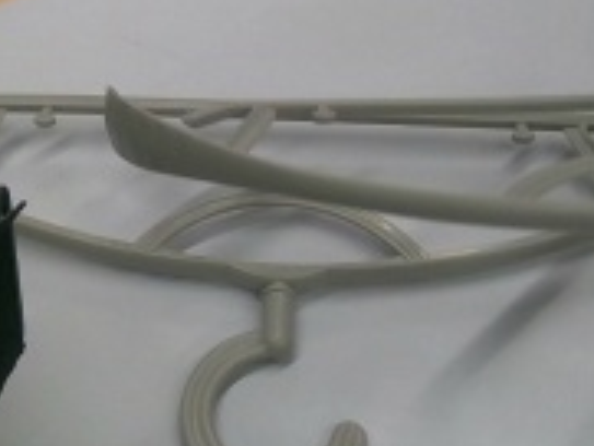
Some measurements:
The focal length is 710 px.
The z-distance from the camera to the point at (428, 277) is 29.6 cm.
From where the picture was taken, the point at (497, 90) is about 39.0 cm away.
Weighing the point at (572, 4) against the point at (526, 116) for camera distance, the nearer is the point at (526, 116).
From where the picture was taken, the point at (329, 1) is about 44.8 cm away.
